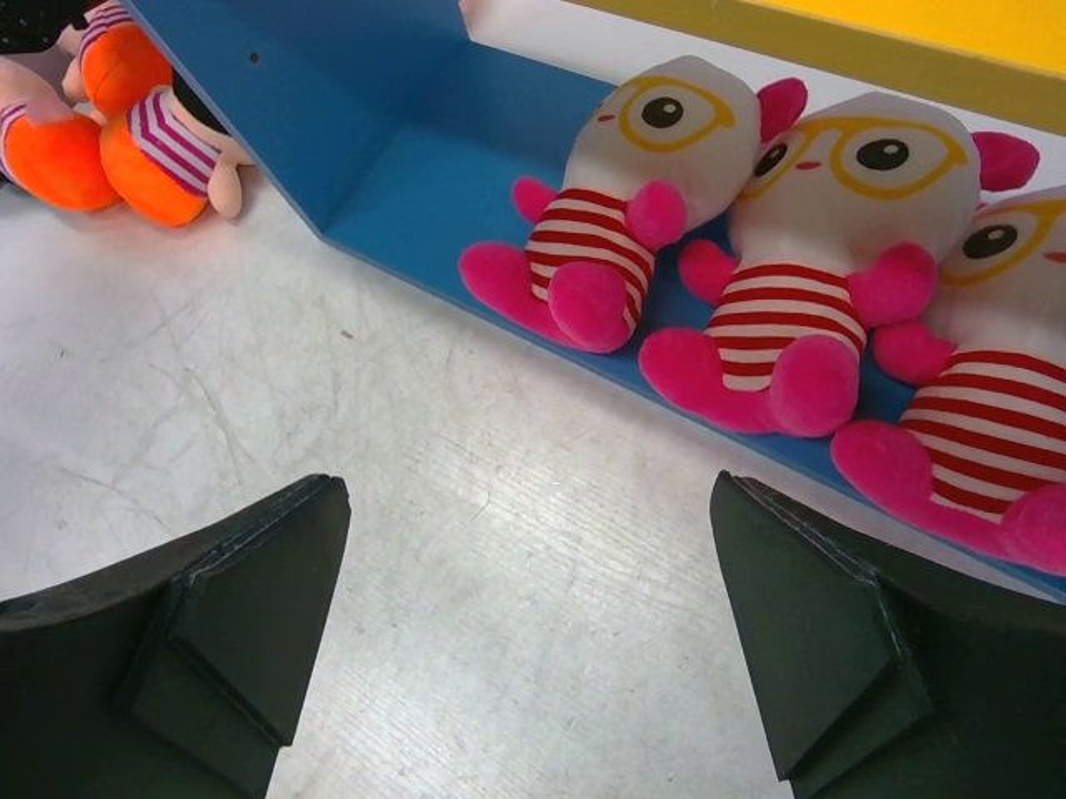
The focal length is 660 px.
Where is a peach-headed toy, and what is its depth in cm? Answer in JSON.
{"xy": [663, 153], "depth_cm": 33.3}
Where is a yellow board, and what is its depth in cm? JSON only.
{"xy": [990, 57], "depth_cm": 11.7}
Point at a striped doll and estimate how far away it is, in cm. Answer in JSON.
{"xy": [850, 212], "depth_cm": 30.4}
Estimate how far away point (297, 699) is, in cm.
11.8
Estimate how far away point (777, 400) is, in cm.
29.6
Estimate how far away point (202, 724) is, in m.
0.085
